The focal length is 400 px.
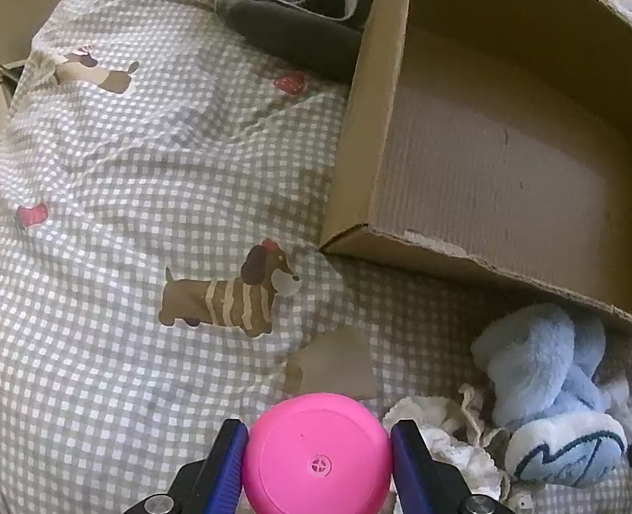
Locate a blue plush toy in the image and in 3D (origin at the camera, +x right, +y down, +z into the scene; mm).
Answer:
[548,375], at (100, 47, 144)

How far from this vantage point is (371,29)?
0.641ft

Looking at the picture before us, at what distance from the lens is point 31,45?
0.264 metres

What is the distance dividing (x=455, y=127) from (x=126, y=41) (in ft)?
0.837

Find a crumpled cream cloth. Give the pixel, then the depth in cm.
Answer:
[443,440], 15.2 cm

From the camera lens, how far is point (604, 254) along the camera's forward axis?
0.252 m

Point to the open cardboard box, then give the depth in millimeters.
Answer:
[536, 286], 134 millimeters

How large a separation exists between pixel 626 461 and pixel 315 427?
23.0 cm

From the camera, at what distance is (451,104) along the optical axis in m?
0.244

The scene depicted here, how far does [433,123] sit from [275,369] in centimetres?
18.1

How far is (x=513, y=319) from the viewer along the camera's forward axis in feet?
0.549

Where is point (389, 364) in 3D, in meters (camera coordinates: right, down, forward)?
(0.037, 0.053, 0.192)

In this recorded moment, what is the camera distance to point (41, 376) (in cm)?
15.0

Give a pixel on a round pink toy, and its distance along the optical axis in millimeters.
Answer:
(316, 464), 100 millimeters

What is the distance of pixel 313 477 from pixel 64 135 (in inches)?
10.01

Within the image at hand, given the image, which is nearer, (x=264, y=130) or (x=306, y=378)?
(x=306, y=378)

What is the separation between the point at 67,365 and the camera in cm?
15.7

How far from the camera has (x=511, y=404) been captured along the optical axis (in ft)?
0.504

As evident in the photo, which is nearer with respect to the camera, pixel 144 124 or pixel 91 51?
pixel 144 124

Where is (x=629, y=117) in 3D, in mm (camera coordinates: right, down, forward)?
(258, -131, 242)

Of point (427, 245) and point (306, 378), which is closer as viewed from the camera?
point (427, 245)
